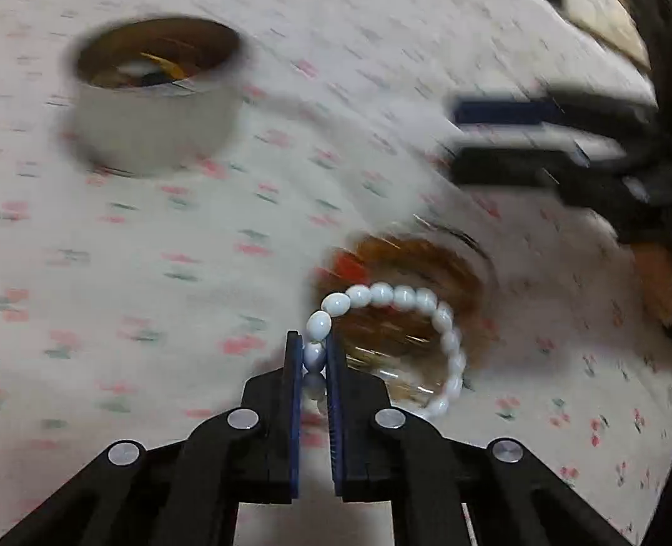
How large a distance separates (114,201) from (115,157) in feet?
0.081

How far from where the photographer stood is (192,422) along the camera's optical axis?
0.123 meters

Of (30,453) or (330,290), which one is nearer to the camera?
(30,453)

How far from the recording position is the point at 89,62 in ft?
0.511

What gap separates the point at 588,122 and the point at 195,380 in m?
0.218

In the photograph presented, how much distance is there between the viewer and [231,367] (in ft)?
0.450

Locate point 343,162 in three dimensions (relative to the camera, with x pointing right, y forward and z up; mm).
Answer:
(5, 200, 59)

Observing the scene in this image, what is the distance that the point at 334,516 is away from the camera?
114 millimetres

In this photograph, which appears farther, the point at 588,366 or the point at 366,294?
the point at 588,366

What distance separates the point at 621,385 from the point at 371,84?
244 mm

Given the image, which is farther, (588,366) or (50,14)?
(50,14)

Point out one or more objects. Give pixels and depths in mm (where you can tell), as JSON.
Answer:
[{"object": "white bead bracelet", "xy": [426, 305]}, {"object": "round metal tin", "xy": [158, 102], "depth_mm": 140}]

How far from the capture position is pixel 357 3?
11.60 inches

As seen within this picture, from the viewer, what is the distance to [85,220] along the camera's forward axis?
141mm

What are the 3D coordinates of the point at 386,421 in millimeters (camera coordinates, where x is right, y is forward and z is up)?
(12, 81, -33)

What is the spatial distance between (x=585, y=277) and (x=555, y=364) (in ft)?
0.227

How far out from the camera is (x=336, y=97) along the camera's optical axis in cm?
22.0

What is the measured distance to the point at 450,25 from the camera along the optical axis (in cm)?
31.4
